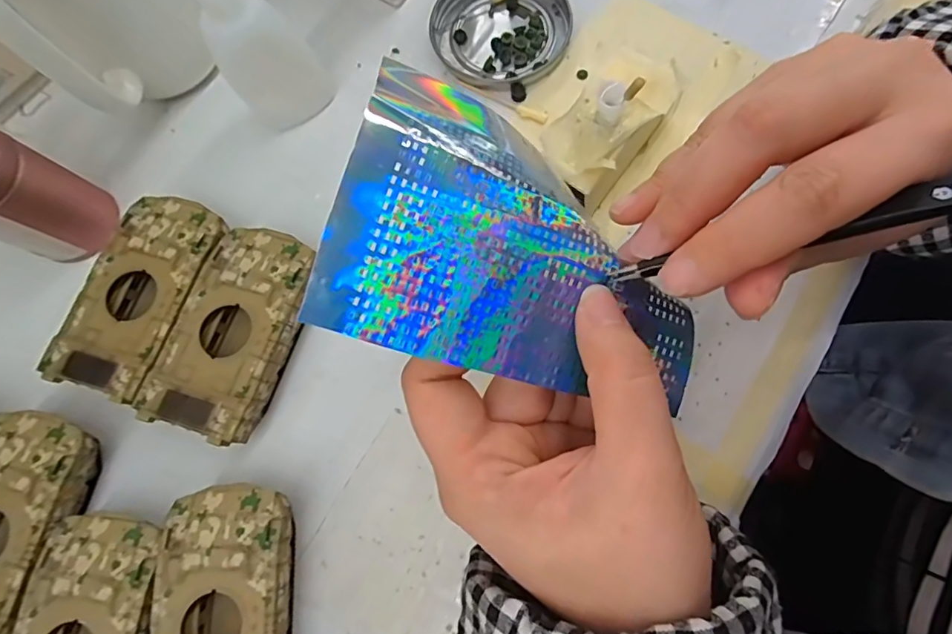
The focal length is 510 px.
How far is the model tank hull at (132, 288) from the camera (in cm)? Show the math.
Opposite edges: (184, 199), (82, 386)
Physical size ≈ 10.5 cm
Size in pixels = √((184 − 82)² + (386 − 199)²) = 213 px
Distance from the camera = focal length × physical size ÷ size in pixels = 510 × 10.5 ÷ 213 = 25.1 cm
